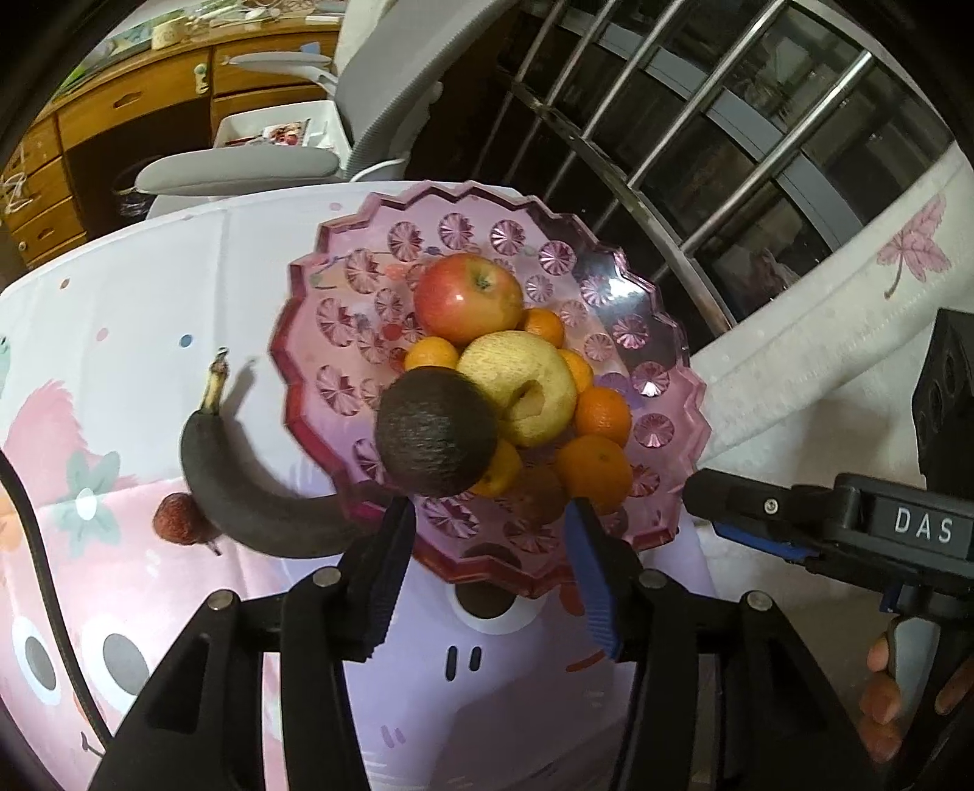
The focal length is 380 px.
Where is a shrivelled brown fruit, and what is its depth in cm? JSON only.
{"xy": [177, 522], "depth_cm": 13.8}
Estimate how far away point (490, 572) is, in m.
0.144
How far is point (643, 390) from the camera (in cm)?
26.6
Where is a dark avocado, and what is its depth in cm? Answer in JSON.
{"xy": [434, 421], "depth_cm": 14.6}
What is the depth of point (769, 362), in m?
0.190
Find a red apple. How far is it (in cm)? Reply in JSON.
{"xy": [464, 297], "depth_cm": 21.5}
